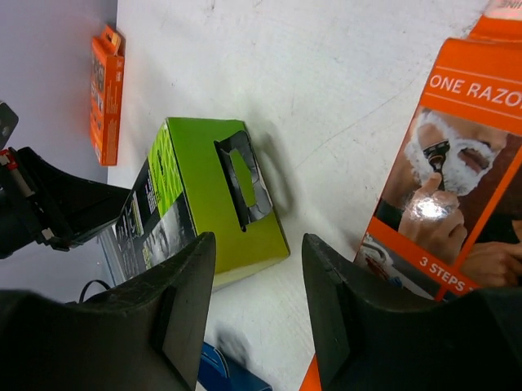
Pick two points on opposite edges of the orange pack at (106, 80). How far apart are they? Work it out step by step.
Actual size ≈ 20.2 cm
Opposite edges: (105, 164), (108, 27)
Size in pixels = √((108 - 105)² + (164 - 27)²) = 137 px
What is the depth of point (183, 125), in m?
0.186
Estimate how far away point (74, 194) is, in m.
0.315
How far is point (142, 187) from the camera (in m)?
0.232
